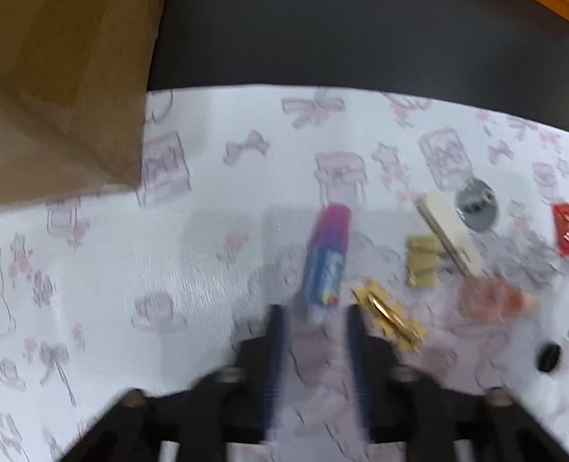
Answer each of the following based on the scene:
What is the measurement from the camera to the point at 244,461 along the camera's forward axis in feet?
0.540

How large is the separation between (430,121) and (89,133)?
21.4 cm

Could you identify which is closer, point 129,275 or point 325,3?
point 129,275

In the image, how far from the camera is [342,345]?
7.04 inches

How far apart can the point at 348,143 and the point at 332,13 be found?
0.410 feet

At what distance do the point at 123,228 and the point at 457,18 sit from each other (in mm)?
345

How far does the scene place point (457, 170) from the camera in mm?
198

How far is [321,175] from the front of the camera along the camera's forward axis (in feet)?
0.630

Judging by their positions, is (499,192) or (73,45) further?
(499,192)

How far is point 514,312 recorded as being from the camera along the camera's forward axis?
6.64 inches

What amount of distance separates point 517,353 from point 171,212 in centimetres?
26.8

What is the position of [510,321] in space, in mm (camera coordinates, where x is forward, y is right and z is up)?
(185, 167, -68)

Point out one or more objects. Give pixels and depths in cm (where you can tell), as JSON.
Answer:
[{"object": "red sweet wrapper", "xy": [566, 229], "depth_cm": 18.6}, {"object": "gold clip", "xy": [389, 312], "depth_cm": 17.9}, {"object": "small bottle", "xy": [328, 260]}, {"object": "folded binder clip", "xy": [424, 261], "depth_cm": 18.2}, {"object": "small black ring", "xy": [549, 356]}, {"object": "patterned mat", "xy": [112, 252], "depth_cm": 17.9}]

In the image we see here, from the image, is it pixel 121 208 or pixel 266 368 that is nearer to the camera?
pixel 266 368

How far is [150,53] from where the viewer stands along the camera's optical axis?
0.187 metres

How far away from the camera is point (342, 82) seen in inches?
7.97

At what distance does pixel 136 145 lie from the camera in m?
0.178

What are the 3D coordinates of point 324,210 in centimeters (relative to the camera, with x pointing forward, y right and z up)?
(18.9, 2.4, 1.2)
